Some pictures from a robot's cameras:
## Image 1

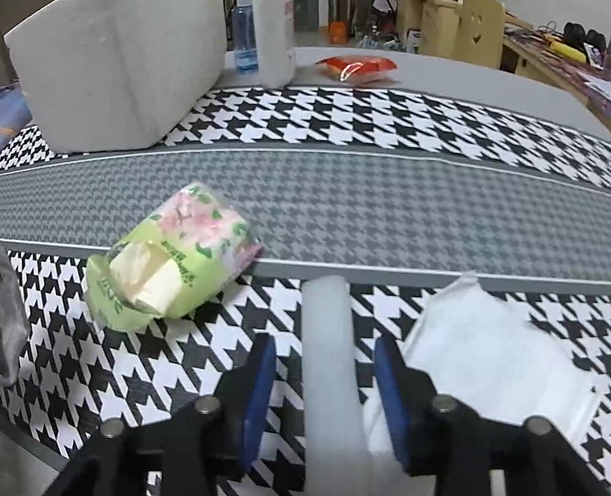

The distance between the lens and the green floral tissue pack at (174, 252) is 14.8 cm.
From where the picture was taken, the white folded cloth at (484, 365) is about 12.3 cm away.
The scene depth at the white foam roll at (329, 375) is 11.9 cm.
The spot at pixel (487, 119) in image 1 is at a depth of 27.4 cm.
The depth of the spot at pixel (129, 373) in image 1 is 13.2 cm.
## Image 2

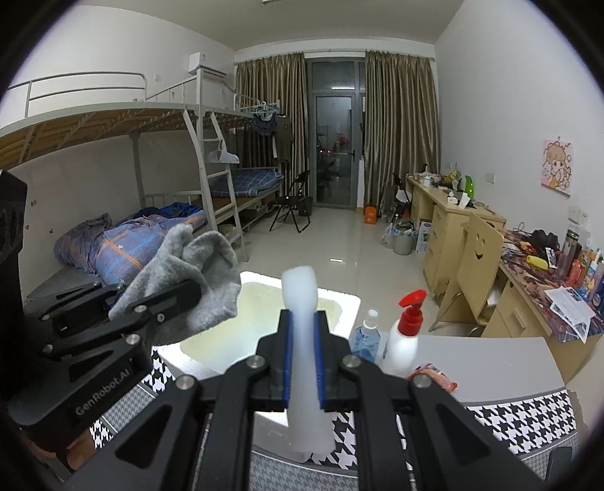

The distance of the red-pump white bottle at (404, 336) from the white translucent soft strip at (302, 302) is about 17.1 cm.
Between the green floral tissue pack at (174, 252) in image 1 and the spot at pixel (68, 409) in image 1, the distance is 10.0 cm.
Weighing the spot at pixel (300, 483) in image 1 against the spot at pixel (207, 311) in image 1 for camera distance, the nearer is the spot at pixel (300, 483) in image 1.
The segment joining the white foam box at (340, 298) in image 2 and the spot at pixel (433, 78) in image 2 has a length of 401.9 cm.
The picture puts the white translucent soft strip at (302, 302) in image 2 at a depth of 12.7 cm.
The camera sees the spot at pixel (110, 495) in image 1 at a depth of 4.4 cm.
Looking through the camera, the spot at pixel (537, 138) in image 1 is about 25.8 cm away.
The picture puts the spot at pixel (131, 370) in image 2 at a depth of 7.5 cm.
